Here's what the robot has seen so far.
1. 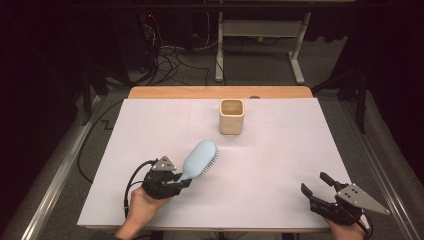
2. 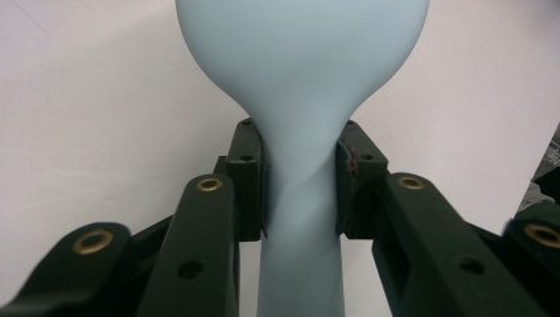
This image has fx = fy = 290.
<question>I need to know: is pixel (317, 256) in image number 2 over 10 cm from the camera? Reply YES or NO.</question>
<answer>NO</answer>
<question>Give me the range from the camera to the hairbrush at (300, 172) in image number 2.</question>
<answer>around 8.9 cm</answer>
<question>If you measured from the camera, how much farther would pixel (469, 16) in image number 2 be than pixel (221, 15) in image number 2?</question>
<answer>around 17.8 cm</answer>
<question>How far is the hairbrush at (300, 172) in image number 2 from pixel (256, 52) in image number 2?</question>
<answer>around 3.7 cm</answer>
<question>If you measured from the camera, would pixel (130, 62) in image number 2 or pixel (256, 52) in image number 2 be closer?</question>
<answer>pixel (256, 52) in image number 2</answer>
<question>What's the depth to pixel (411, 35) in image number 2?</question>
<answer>around 7.6 cm</answer>
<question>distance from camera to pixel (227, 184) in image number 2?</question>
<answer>around 7.5 cm</answer>
